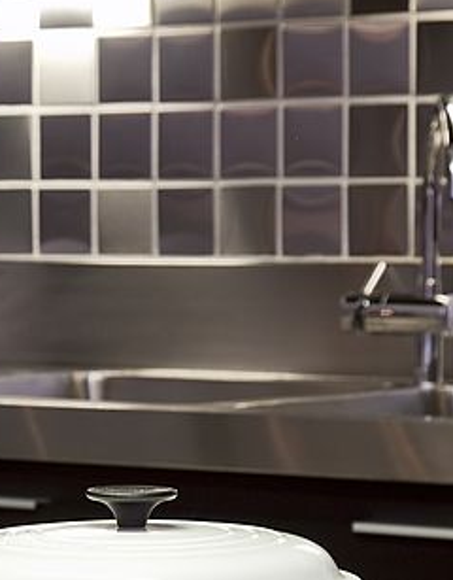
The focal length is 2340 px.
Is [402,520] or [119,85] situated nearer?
[402,520]

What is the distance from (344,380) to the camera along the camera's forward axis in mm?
3640

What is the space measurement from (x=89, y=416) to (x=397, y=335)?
67 cm

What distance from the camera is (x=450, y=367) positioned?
143 inches

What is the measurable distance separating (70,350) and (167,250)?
0.83 ft

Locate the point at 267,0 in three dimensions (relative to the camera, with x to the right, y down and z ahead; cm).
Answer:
(7, -46, 377)

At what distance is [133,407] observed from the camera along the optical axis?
310 centimetres

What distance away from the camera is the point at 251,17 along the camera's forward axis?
3.79m

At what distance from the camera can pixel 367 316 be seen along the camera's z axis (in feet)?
11.5

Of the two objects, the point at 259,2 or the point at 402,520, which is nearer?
the point at 402,520

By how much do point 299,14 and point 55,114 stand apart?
0.51 metres

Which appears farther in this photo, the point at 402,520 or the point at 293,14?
the point at 293,14

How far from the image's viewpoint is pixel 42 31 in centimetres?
401

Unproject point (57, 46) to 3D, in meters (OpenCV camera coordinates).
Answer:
(-0.29, -0.42, 4.00)

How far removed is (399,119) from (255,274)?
1.15 ft

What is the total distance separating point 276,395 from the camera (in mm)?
3682

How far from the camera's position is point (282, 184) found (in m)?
3.77

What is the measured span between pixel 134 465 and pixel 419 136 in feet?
2.73

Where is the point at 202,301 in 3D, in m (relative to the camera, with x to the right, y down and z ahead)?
(-0.04, 0.02, 3.85)

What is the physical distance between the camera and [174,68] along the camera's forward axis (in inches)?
153

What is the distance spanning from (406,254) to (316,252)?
0.53 feet
